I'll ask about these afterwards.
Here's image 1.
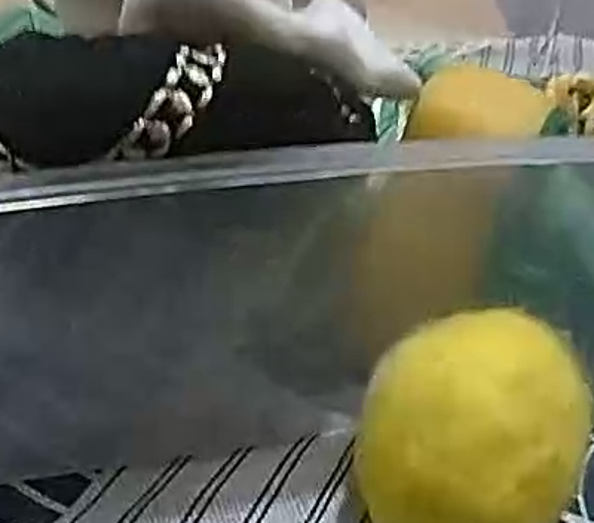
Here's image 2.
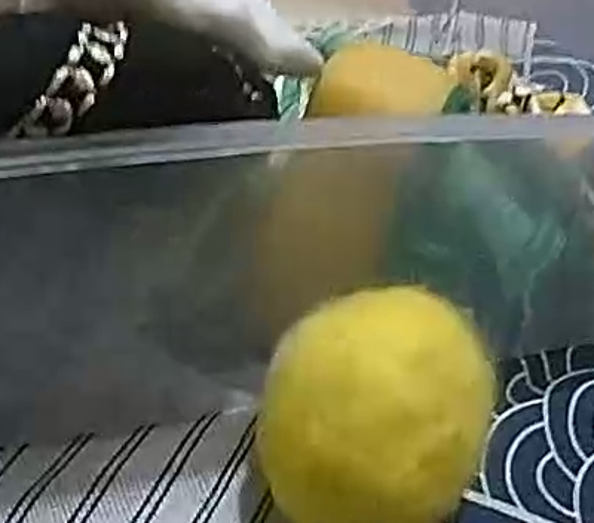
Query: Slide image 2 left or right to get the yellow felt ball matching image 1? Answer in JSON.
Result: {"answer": "right"}
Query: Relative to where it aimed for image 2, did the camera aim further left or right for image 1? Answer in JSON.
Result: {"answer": "left"}
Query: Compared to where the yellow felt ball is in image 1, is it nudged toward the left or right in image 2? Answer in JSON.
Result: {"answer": "left"}
